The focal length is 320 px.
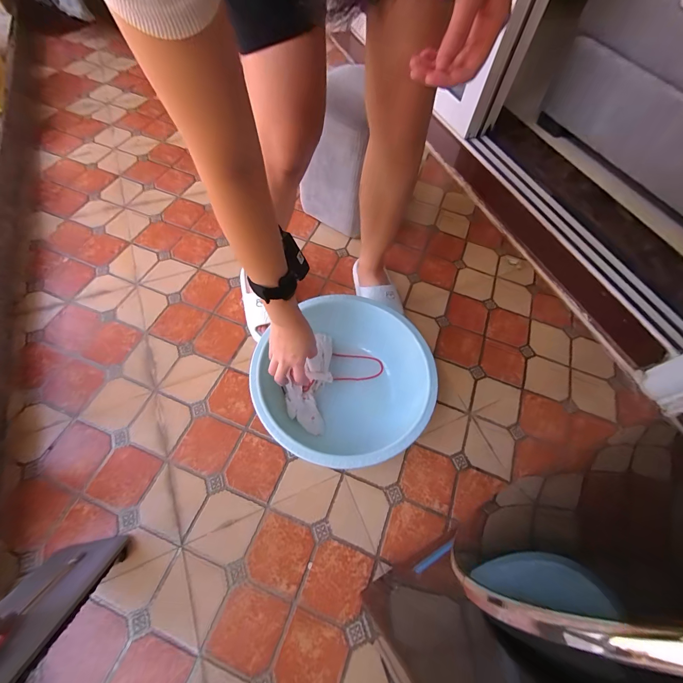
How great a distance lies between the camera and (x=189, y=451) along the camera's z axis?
2.024 ft

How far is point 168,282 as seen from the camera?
2.625 ft

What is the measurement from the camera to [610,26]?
37.50 inches

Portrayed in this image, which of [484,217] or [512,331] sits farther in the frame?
[484,217]

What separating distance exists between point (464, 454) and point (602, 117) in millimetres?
1146

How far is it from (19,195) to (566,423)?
5.003ft

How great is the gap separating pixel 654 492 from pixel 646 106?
1.070m

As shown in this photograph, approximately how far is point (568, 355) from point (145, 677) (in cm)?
97.8

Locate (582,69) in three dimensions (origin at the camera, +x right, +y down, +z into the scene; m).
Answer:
(0.770, -0.869, 1.027)

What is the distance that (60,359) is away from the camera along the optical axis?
0.690 meters

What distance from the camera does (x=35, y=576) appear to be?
1.527 ft

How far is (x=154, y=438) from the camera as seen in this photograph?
2.058 ft

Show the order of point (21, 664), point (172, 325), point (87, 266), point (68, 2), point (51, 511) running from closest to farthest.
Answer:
1. point (21, 664)
2. point (51, 511)
3. point (172, 325)
4. point (87, 266)
5. point (68, 2)

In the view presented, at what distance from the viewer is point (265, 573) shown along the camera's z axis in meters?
0.533

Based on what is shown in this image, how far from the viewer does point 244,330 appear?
75.0cm

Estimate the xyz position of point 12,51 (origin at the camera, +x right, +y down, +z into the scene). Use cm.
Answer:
(-118.9, -104.6, 115.9)

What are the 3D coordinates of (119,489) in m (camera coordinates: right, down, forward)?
(-0.403, 0.268, 0.581)

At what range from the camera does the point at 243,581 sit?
0.526 metres

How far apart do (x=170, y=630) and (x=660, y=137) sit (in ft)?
5.111

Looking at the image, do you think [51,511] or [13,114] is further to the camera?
[13,114]

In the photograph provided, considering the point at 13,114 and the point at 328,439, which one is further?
the point at 13,114

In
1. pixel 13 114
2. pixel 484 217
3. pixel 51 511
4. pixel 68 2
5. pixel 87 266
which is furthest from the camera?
pixel 68 2

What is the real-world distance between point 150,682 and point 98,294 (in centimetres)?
75.0
